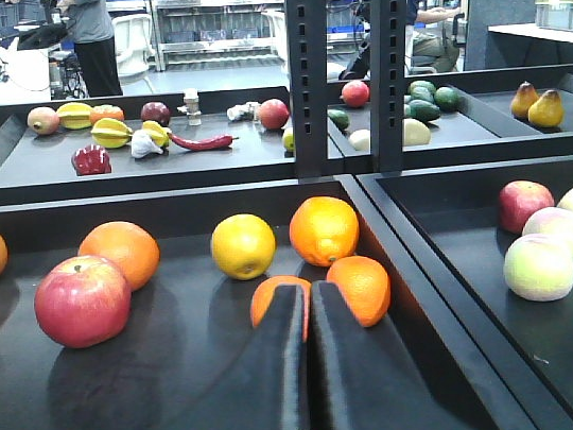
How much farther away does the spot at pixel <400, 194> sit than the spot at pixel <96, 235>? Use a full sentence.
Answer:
Along the optical axis, the spot at pixel <400, 194> is offset behind the spot at pixel <96, 235> by 17.0 cm.
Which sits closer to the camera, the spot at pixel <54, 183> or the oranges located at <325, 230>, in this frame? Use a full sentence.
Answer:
Out of the spot at pixel <54, 183> and the oranges located at <325, 230>, closest to the camera is the oranges located at <325, 230>.
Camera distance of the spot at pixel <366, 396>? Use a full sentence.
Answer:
The spot at pixel <366, 396> has a depth from the camera of 7.5 cm.
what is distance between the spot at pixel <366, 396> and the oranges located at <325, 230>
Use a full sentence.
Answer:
The segment joining the spot at pixel <366, 396> and the oranges located at <325, 230> has a length of 60.1 cm.
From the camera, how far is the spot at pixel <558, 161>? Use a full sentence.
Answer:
The spot at pixel <558, 161> appears at a camera distance of 84.0 cm.
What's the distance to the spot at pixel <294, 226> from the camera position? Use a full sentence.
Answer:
Along the camera's viewing axis, the spot at pixel <294, 226> is 70.8 cm out.
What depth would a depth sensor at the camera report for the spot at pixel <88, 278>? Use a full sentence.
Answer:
From the lens, the spot at pixel <88, 278> is about 57.1 cm away.
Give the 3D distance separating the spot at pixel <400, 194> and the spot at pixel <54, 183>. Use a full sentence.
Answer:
The direct distance between the spot at pixel <400, 194> and the spot at pixel <54, 183> works out to 56.9 cm.
